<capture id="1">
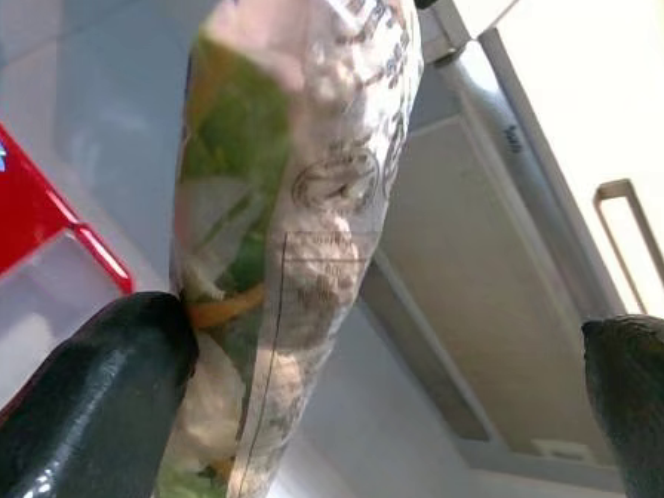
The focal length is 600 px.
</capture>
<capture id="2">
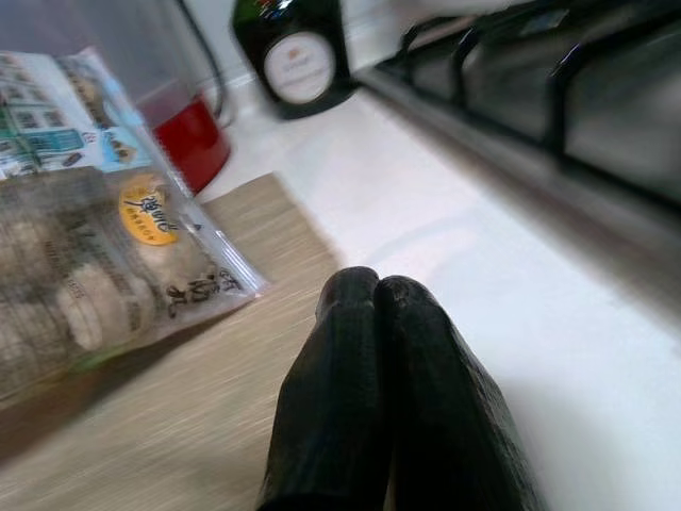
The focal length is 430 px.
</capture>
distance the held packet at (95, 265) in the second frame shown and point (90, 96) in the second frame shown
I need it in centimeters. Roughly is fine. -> about 10 centimeters
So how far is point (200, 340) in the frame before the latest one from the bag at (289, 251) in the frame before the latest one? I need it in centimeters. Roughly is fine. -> about 2 centimeters
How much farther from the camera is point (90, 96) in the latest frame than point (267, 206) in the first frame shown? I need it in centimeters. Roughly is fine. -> 12 centimeters
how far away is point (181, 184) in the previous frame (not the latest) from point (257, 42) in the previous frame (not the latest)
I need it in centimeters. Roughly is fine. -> about 2 centimeters
